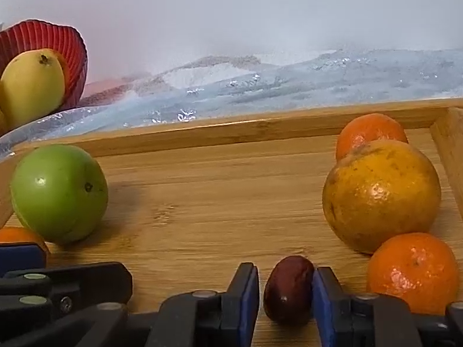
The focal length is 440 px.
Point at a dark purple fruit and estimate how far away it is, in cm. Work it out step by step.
Position in the image: (287, 296)
Opposite edges: (285, 324), (291, 256)
Apparent size = √((291 − 285)² + (324 − 256)²) = 68 px
Actual size ≈ 2.8 cm
Depth = focal length × actual size ÷ apparent size = 440 × 2.8 ÷ 68 = 18.1 cm
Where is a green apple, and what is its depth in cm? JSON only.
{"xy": [58, 184], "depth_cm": 21.0}
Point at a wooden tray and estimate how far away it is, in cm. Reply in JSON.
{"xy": [202, 197], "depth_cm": 25.9}
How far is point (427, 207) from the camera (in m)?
0.17
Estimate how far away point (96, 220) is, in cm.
23.1
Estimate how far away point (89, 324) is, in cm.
8.1
